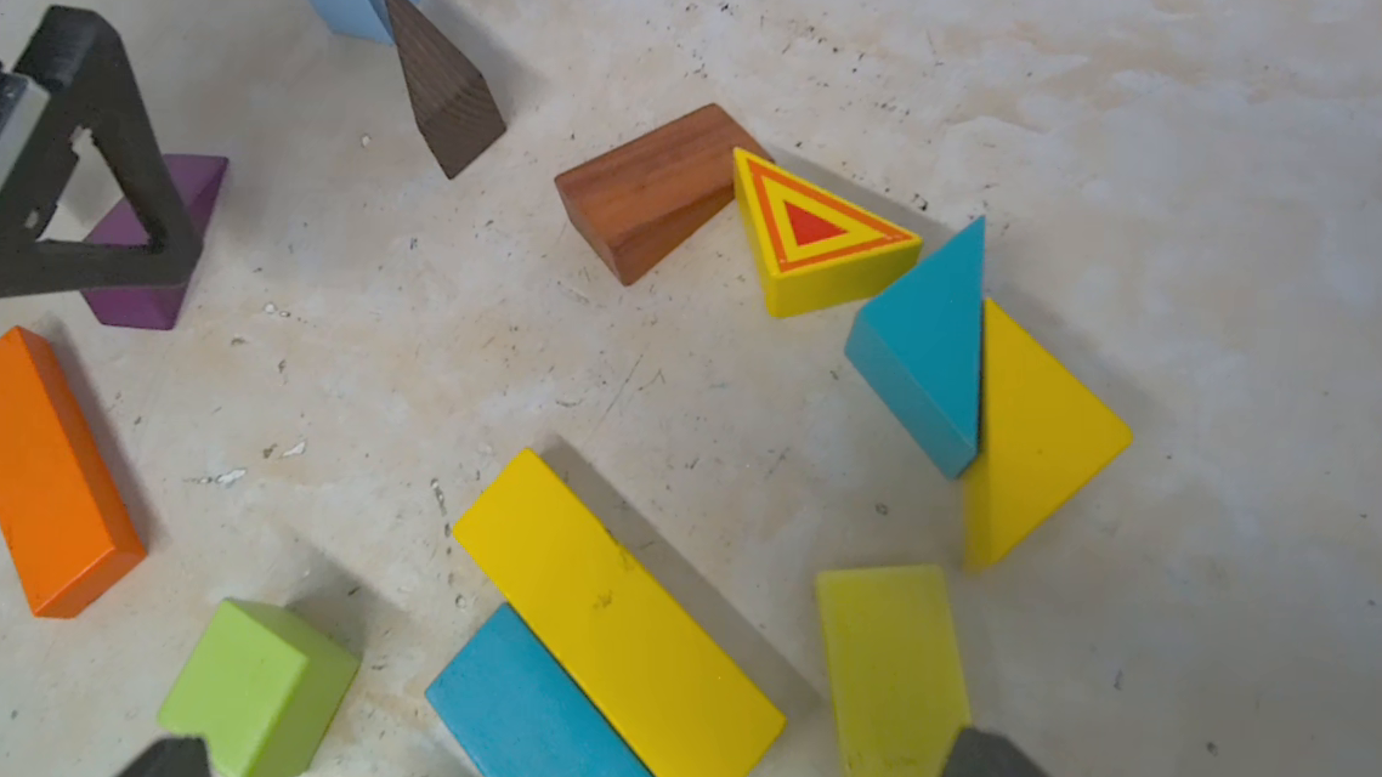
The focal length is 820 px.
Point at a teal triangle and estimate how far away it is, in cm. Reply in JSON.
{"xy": [928, 349], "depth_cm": 19.2}
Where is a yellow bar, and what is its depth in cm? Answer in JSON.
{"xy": [612, 634], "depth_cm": 19.7}
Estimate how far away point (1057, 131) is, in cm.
23.4
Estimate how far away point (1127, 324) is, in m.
0.211
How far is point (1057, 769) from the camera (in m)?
0.181
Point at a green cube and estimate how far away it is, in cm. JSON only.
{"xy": [260, 688], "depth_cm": 19.3}
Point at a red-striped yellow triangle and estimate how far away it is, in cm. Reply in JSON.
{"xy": [815, 242], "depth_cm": 20.8}
